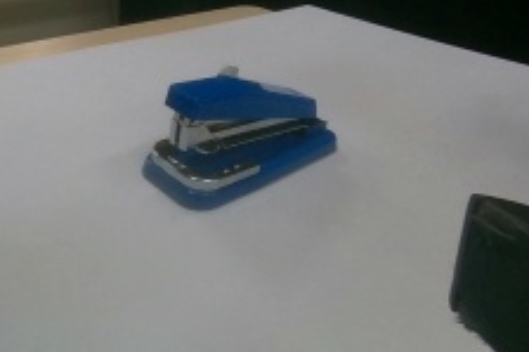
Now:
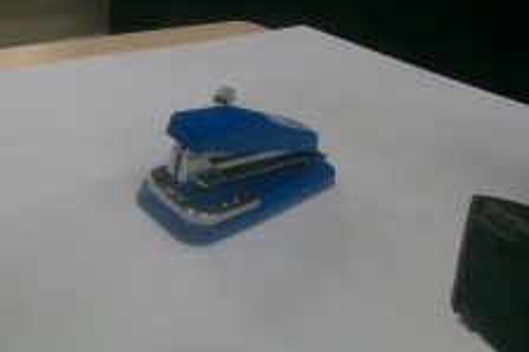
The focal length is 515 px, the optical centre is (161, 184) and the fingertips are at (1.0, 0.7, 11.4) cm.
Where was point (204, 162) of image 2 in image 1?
[203, 130]
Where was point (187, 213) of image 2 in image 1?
[190, 180]
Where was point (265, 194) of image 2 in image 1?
[267, 160]
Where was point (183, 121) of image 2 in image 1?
[179, 91]
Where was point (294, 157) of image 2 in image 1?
[295, 124]
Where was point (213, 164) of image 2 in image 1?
[213, 132]
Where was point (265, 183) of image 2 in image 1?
[267, 149]
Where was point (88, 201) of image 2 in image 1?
[96, 177]
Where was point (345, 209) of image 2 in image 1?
[349, 173]
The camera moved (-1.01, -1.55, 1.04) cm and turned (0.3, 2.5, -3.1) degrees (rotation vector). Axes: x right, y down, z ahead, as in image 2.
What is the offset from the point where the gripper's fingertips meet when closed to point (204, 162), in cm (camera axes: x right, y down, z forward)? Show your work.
Same point in image 1: (203, 130)
Lens distortion: small
Without the rotation = (203, 130) rotated by (-0.3, -2.5, 3.1) degrees = (183, 135)
Parallax in y = 135 - 162 = -27 px
Pixels from centre = 135 - 184 = -49 px
Depth = (focal length * move down - pixels from centre * move ahead) / parallax = (515 * (-1.55) - (-49) * 1.04) / (-27) = (-798.25 - (-50.96)) / (-27) = -747.29 / (-27) = 27.7 cm
Right of the camera = (x - centre x) * depth / focal length = (204 - 161) * 27.7 / 515 = 2.3 cm
Down from the camera = (y - centre y) * depth / focal length = (162 - 184) * 27.7 / 515 = -1.2 cm
Offset = (right, down, depth) - fingertips = (2.3, -1.2, 27.7) - (1.0, 0.7, 11.4) = (1.3, -1.9, 16.3) cm
Would closing now pinch that exact spot? no
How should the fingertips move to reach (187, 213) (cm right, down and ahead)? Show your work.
Same point in image 1: (190, 180)
Lens distortion: small
Without the rotation = (190, 180) rotated by (-0.3, -2.5, 3.1) degrees = (168, 184)
Parallax in y = 184 - 213 = -29 px
Pixels from centre = 184 - 184 = 0 px
Depth = (focal length * move down - pixels from centre * move ahead) / parallax = (515 * (-1.55) - 0 * 1.04) / (-29) = (-798.25 - 0) / (-29) = -798.25 / (-29) = 27.5 cm
Right of the camera = (x - centre x) * depth / focal length = (187 - 161) * 27.5 / 515 = 1.4 cm
Down from the camera = (y - centre y) * depth / focal length = (213 - 184) * 27.5 / 515 = 1.5 cm
Offset = (right, down, depth) - fingertips = (1.4, 1.5, 27.5) - (1.0, 0.7, 11.4) = (0.4, 0.8, 16.1) cm
Would closing now pinch that exact spot? no
